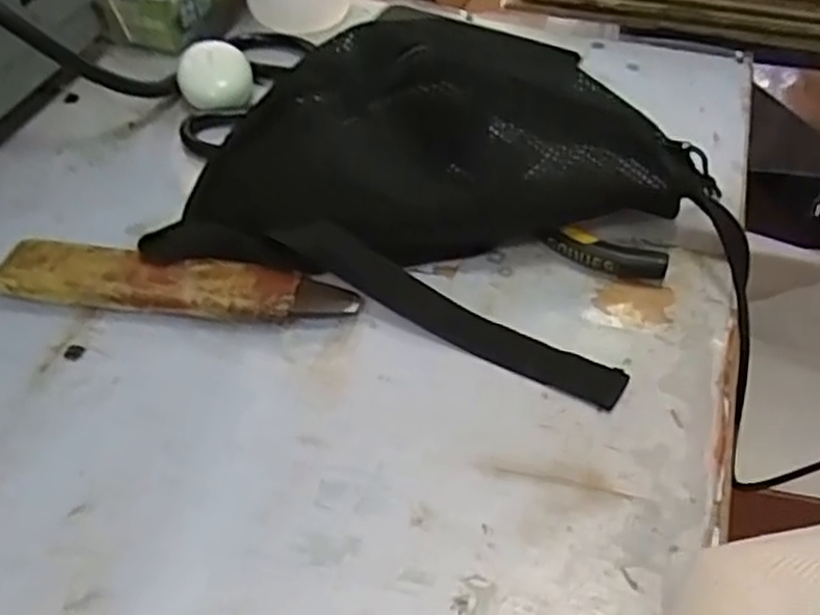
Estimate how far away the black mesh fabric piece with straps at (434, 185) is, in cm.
42.0
